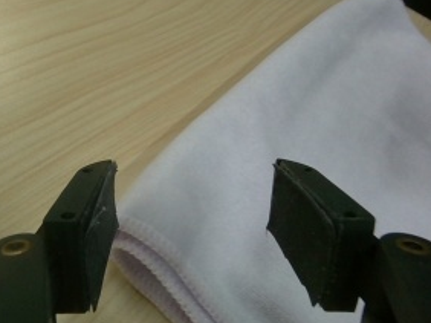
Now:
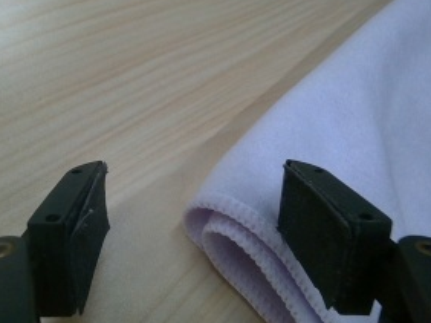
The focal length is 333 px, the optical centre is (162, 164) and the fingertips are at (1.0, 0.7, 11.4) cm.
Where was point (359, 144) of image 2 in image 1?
[253, 159]
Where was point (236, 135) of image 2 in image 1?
[148, 160]
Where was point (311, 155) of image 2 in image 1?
[211, 170]
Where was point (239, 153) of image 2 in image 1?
[147, 177]
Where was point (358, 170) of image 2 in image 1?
[251, 182]
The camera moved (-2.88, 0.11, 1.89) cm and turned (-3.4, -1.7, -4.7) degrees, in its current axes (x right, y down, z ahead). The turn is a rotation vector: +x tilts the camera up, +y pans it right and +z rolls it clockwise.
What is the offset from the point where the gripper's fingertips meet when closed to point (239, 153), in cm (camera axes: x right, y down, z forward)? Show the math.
In image 1: (147, 177)
Lens distortion: small
With the camera's turn undone = (147, 177) rotated by (3.4, 1.7, 4.7) degrees = (157, 156)
Shift in x = 157 - 239 = -82 px
Pixels from centre = 157 - 162 = -5 px
Depth = (focal length * move right - pixels from centre * move ahead) / shift = (333 * (-2.88) - (-5) * 1.89) / (-82) = (-959.04 - (-9.45)) / (-82) = -949.59 / (-82) = 11.6 cm
Right of the camera = (x - centre x) * depth / focal length = (239 - 162) * 11.6 / 333 = 2.7 cm
Down from the camera = (y - centre y) * depth / focal length = (153 - 164) * 11.6 / 333 = -0.4 cm
Offset = (right, down, depth) - fingertips = (2.7, -0.4, 11.6) - (1.0, 0.7, 11.4) = (1.7, -1.1, 0.2) cm
Between the fingers? maybe
